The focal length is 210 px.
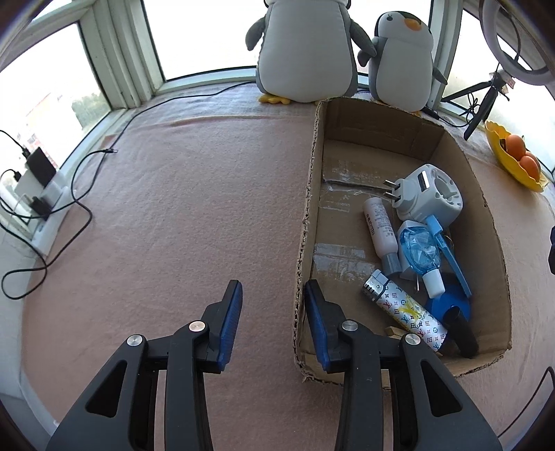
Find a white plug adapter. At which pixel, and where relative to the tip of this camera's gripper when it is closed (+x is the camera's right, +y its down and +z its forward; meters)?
(428, 193), offset (0.129, -0.066, 0.011)

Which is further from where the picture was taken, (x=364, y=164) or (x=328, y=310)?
(x=364, y=164)

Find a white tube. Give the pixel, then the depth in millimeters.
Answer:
(380, 232), 161 millimeters

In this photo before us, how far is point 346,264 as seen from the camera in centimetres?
16.7

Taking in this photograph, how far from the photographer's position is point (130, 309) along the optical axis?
0.518ft

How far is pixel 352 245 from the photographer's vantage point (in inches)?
6.94

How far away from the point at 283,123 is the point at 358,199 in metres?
0.165

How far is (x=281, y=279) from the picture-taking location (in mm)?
170

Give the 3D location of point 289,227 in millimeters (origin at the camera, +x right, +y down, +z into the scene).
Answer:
(14, -3, 194)

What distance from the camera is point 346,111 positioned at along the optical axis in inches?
8.50

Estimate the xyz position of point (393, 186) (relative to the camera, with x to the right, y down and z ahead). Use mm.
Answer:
(113, -42, 176)

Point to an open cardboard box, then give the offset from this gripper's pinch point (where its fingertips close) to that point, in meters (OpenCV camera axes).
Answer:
(309,208), offset (0.022, -0.048, -0.002)

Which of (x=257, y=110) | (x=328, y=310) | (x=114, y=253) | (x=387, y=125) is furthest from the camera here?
(x=257, y=110)

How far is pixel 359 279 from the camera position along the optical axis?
160 mm

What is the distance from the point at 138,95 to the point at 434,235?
64.5 cm

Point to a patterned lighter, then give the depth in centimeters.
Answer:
(406, 311), 12.3 centimeters

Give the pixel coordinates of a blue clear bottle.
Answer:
(421, 250)

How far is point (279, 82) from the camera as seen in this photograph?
291 mm

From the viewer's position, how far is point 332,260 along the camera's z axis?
170mm

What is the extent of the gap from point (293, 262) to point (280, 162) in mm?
123

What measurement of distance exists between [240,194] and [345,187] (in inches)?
4.27

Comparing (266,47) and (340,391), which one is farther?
(266,47)
